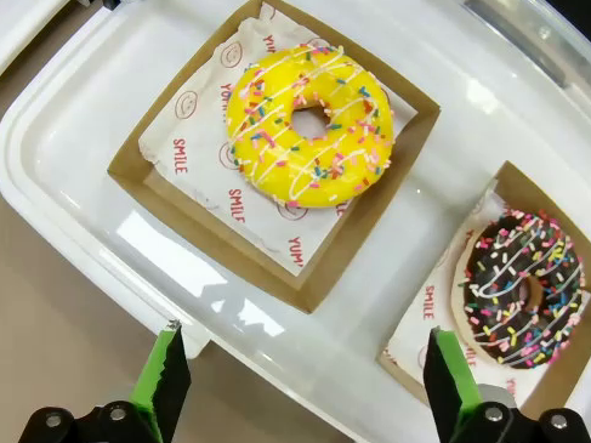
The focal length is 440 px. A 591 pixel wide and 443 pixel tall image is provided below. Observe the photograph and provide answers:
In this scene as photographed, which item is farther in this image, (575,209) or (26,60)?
(575,209)

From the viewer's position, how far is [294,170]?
0.734 feet

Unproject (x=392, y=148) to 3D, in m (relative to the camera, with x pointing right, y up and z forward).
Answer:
(0.058, 0.044, 0.258)

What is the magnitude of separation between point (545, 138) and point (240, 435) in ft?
0.950

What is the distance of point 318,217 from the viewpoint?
0.251 meters

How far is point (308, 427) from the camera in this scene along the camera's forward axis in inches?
9.42

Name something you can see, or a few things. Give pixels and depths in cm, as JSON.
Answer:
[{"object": "brown card box", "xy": [302, 288], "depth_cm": 23.5}]

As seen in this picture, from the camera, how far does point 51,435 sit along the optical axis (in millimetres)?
82

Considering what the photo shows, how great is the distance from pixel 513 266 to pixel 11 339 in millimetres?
297

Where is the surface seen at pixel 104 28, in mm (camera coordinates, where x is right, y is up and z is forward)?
(-118, 120, 238)

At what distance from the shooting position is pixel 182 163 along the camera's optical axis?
0.246 meters

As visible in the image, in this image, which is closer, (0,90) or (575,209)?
(0,90)

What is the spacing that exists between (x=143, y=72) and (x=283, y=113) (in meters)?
0.096

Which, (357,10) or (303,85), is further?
(357,10)

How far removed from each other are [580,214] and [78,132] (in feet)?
1.144

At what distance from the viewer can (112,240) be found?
23.2 centimetres

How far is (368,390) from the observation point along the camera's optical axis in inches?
9.55

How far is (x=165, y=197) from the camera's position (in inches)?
9.41
